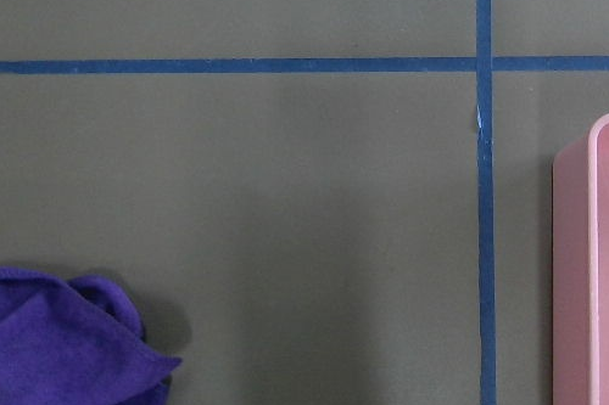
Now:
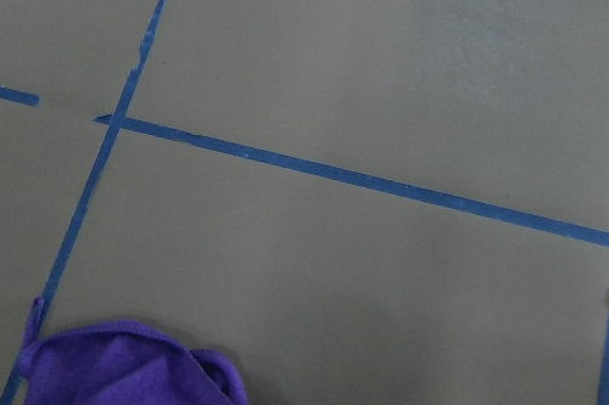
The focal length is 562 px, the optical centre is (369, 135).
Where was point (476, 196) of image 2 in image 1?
[324, 53]
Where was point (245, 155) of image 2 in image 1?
[73, 70]
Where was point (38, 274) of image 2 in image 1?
out of view
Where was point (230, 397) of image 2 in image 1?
[114, 314]
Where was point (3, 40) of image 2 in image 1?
out of view
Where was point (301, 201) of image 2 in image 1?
[144, 103]
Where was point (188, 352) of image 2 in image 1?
[64, 283]
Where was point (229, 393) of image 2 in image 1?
[113, 311]
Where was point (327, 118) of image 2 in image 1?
[150, 10]
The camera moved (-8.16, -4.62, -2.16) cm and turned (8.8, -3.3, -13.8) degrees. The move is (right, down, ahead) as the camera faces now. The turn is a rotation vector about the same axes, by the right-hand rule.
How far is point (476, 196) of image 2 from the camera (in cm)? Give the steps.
Match in image 1: (324, 53)
Lens distortion: small
Without the rotation = (324, 53) rotated by (-8.8, 3.3, 13.8) degrees = (367, 135)
Disparity in x = 367 − 476 = -109 px
Pixels from centre = 367 − 369 = -2 px
Depth = (focal length × move right − pixels from centre × move ahead) / disparity = (562 × (-8.16) − (-2) × (-2.16)) / (-109) = (-4585.92 − 4.32) / (-109) = -4590.24 / (-109) = 42.1 cm
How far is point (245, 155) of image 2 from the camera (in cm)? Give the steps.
Match in image 1: (73, 70)
Lens distortion: small
Without the rotation = (73, 70) rotated by (-8.8, 3.3, 13.8) degrees = (130, 94)
Disparity in x = 130 − 245 = -115 px
Pixels from centre = 130 − 369 = -239 px
Depth = (focal length × move right − pixels from centre × move ahead) / disparity = (562 × (-8.16) − (-239) × (-2.16)) / (-115) = (-4585.92 − 516.24) / (-115) = -5102.16 / (-115) = 44.4 cm
